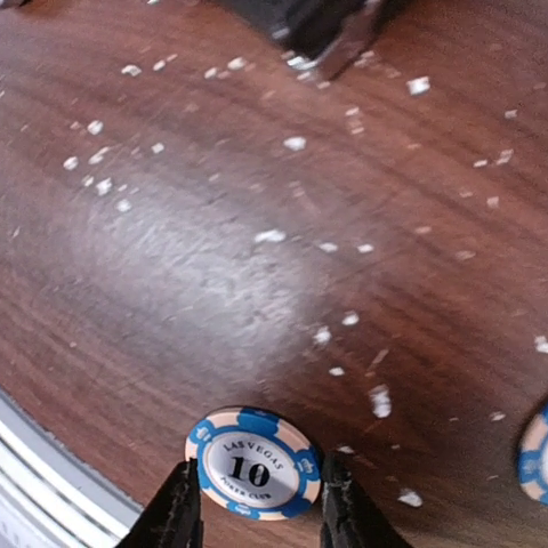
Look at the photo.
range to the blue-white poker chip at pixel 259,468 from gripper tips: 3 millimeters.
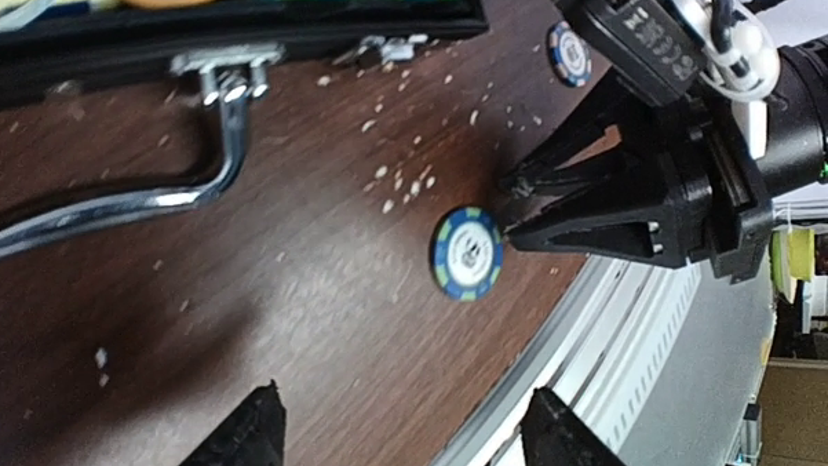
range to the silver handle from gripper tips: 94 millimeters.
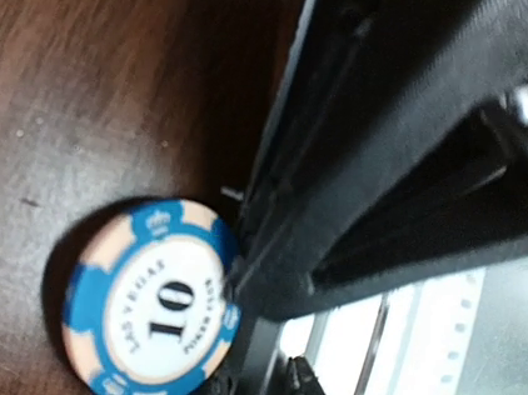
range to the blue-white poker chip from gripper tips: 39 millimeters.
